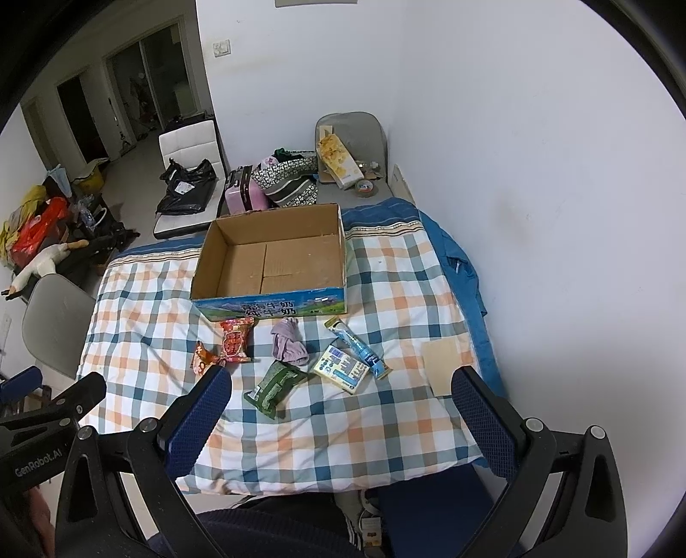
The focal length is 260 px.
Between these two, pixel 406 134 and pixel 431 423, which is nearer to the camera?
pixel 431 423

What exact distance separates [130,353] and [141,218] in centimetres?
221.3

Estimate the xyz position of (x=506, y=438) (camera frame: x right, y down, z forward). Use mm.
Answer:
(55, 49, 66)

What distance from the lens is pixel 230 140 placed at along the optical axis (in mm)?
1297

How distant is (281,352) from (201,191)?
1.260m

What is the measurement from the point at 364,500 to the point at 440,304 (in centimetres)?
60.7

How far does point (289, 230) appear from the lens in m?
0.701

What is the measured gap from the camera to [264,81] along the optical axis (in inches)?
40.40

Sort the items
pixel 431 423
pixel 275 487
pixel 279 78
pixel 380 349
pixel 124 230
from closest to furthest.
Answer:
pixel 275 487, pixel 431 423, pixel 380 349, pixel 279 78, pixel 124 230

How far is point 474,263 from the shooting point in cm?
65.2

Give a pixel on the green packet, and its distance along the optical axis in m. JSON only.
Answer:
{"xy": [276, 383], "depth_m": 0.480}

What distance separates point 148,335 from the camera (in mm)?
553

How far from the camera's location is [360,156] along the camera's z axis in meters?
1.371

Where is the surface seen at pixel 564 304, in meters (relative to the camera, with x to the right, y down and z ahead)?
(0.391, 0.023, 0.337)

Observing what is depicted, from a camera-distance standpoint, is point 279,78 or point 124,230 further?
point 124,230

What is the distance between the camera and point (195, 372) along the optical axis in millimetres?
498

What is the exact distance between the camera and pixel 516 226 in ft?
1.509

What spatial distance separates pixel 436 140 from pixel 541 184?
52.8 centimetres
